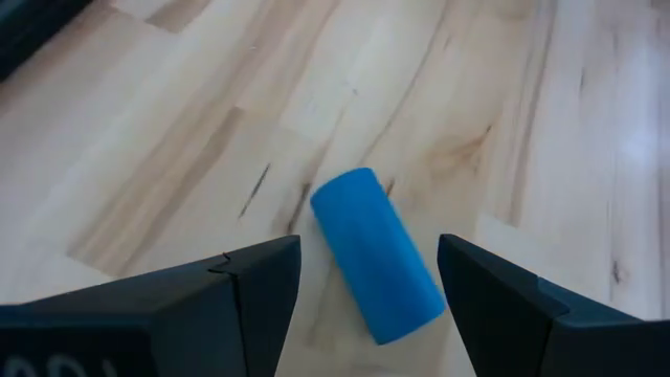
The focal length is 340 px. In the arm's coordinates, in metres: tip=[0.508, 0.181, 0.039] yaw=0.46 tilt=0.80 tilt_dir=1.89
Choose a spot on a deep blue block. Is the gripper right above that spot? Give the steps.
Deep blue block: at (377, 254)
Where the gripper would land: (360, 263)
Offset right in the image ≈ 0.007 m
Offset up in the image ≈ 0.003 m
Image right, in the arm's axes = (cos(yaw), sin(yaw)) = (cos(0.46), sin(0.46)) = (0.896, 0.444)
Image up, in the arm's axes = (-sin(yaw), cos(yaw)) = (-0.444, 0.896)
Move = offset right · image right + offset up · image up = 0.007 · (0.896, 0.444) + 0.003 · (-0.444, 0.896) = (0.005, 0.006) m
Goal = tip + move = (0.508, 0.181) + (0.005, 0.006) = (0.513, 0.187) m
Distance to move = √(0.005² + 0.006²) = 0.008 m
Lined up (within 0.02 m)? 0.008 < 0.02, so yes
